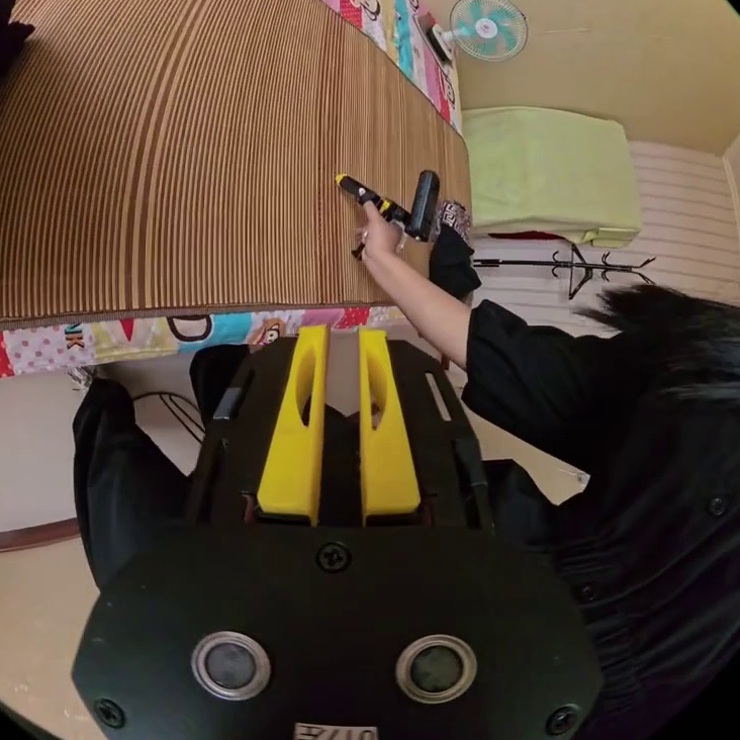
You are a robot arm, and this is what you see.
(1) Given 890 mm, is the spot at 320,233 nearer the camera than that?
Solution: yes
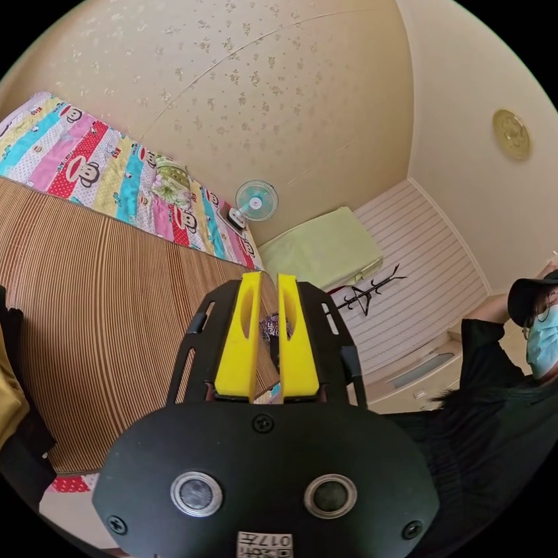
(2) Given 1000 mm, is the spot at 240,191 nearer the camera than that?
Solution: no
